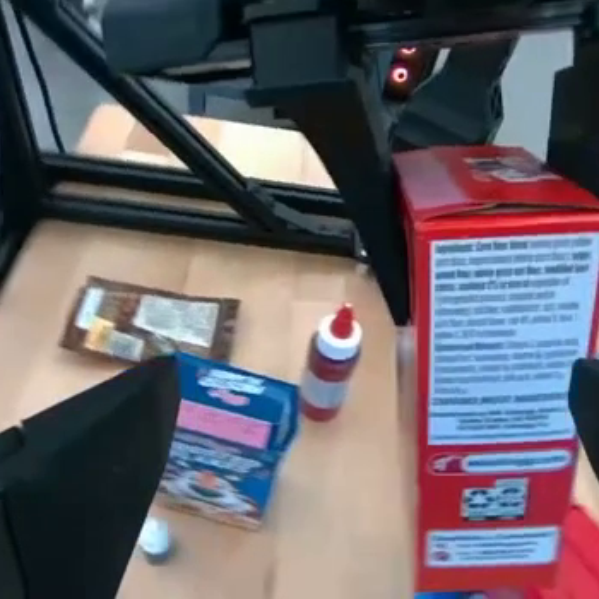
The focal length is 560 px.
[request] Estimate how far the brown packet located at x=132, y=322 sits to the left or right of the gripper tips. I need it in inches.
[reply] Looks like 6.4 in left.
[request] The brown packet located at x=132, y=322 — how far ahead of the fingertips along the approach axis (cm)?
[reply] Approximately 29.5 cm.
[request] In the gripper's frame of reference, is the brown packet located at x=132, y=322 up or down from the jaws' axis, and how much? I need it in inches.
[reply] Go 4.7 in down.
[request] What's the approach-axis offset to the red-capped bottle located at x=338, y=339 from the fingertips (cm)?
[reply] About 22.5 cm.
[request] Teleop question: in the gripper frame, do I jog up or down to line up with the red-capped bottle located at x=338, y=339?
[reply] You'd move down.
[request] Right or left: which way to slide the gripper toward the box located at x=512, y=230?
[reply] Right, I think.
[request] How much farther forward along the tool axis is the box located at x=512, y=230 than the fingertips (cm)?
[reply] 2.0 cm along the approach axis.
